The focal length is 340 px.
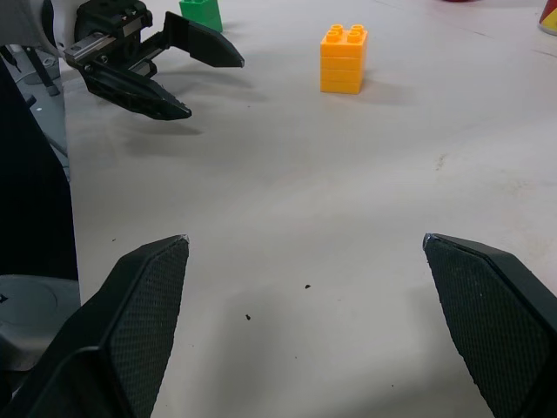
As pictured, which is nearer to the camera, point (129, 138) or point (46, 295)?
point (129, 138)

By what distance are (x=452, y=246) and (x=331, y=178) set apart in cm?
10.9

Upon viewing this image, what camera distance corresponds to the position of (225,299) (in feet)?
0.457

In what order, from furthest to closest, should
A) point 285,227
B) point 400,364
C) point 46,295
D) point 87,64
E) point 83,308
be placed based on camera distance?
point 46,295
point 87,64
point 285,227
point 400,364
point 83,308

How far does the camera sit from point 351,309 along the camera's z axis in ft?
0.430

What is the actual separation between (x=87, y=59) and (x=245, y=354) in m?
0.204

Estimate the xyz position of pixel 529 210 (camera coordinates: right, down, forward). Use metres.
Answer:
(0.117, 0.001, 0.157)

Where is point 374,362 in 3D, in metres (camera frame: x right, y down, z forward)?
(0.034, 0.052, 0.116)

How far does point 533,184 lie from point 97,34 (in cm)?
27.4

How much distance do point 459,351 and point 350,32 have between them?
0.758 ft

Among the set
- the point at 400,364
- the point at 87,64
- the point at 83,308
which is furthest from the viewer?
the point at 87,64

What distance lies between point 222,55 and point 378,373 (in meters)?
0.248

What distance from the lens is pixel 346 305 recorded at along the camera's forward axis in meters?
0.133

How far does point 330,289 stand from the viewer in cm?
13.9

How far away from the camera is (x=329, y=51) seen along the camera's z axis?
247mm

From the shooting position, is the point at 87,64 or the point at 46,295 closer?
the point at 87,64

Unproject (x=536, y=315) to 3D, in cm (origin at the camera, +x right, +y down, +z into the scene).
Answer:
(4.7, 1.9, 6.1)

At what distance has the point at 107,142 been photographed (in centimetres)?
24.5

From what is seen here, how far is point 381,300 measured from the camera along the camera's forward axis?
132mm

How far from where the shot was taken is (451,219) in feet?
0.516

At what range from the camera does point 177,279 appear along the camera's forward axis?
9.1 cm

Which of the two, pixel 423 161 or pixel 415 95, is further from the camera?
pixel 415 95

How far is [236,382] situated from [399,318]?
6.2 centimetres
